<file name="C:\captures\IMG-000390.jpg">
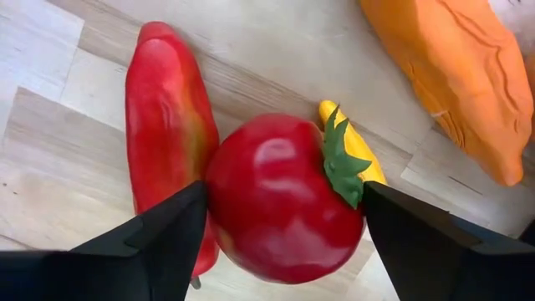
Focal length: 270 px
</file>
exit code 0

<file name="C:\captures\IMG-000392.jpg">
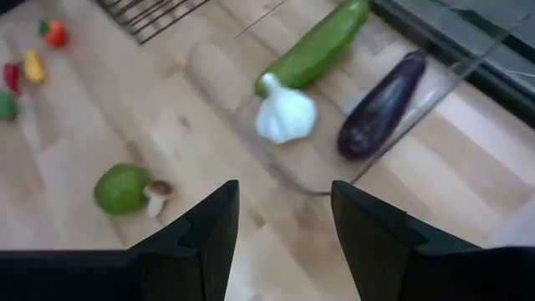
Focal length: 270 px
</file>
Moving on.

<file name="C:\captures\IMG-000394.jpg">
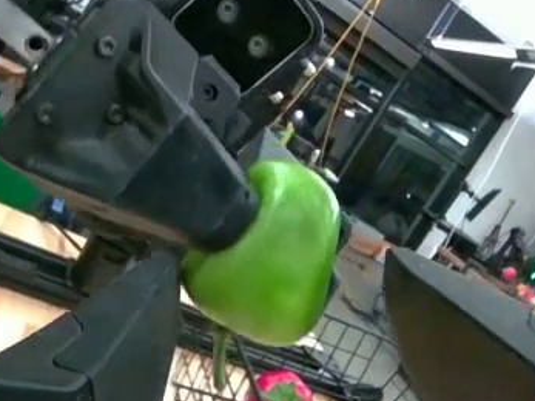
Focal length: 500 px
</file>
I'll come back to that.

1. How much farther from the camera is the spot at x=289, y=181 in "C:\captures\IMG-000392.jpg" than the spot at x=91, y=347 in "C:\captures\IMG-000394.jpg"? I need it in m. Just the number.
0.219
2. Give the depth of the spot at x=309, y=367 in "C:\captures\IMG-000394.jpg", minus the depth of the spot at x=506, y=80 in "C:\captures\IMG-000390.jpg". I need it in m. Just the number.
0.585
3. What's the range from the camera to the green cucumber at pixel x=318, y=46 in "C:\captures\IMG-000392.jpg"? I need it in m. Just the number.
0.287
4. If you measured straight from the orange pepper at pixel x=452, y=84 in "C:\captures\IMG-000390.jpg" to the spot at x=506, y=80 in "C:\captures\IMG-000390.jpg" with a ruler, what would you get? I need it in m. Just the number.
0.019
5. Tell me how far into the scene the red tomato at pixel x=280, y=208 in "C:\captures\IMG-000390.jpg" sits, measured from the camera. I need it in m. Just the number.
0.090
